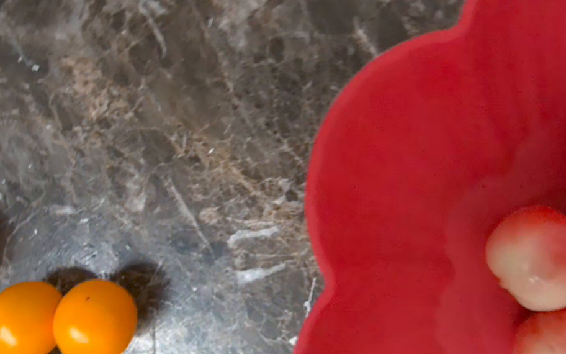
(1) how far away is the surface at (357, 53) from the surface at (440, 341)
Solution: Around 12.2 cm
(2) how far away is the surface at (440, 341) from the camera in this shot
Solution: Around 17.6 cm
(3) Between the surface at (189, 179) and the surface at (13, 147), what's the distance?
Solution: Around 9.2 cm
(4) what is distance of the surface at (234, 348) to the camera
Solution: Around 19.2 cm
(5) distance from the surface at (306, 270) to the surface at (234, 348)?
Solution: Around 4.8 cm
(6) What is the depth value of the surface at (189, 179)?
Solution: Around 19.7 cm
